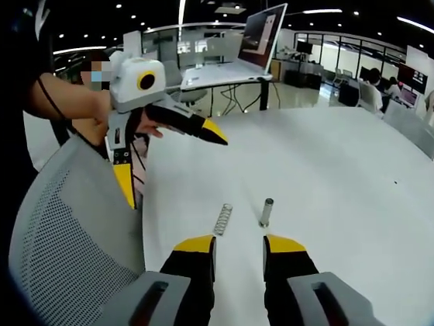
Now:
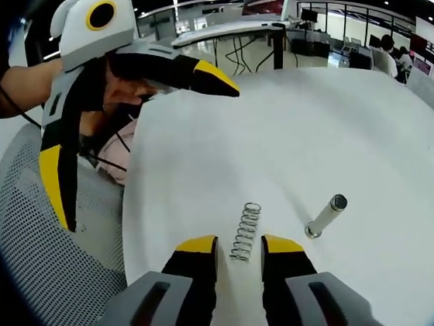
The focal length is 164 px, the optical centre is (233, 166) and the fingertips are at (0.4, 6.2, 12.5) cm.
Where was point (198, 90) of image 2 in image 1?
[203, 138]
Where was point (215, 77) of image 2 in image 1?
[214, 133]
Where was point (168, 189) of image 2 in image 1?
[175, 199]
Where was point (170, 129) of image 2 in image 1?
[177, 157]
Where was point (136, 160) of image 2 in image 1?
[150, 177]
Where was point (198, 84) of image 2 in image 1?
[203, 135]
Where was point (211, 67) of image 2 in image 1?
[212, 124]
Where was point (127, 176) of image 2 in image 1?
[144, 188]
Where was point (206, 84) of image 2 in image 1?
[208, 135]
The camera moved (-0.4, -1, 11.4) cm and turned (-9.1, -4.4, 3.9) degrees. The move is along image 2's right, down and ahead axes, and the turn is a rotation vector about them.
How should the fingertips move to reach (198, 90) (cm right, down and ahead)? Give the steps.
Same point in image 1: (203, 138)
Lens distortion: too large to triangulate
Depth ≈ 13.9 cm
Right of the camera ≈ -3.3 cm
Down from the camera ≈ -7.0 cm
From the fingertips = (right, down, depth) − fingertips = (-3.3, -7.0, 13.9) − (0.4, 6.2, 12.5) = (-3.7, -13.2, 1.4) cm
Is that point where the fingertips would close? no
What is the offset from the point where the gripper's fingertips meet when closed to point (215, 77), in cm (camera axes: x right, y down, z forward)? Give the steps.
Same point in image 1: (214, 133)
Lens distortion: too large to triangulate
Depth ≈ 13.0 cm
Right of the camera ≈ -1.7 cm
Down from the camera ≈ -7.9 cm
From the fingertips = (right, down, depth) − fingertips = (-1.7, -7.9, 13.0) − (0.4, 6.2, 12.5) = (-2.1, -14.1, 0.5) cm
Is that point where the fingertips would close? no
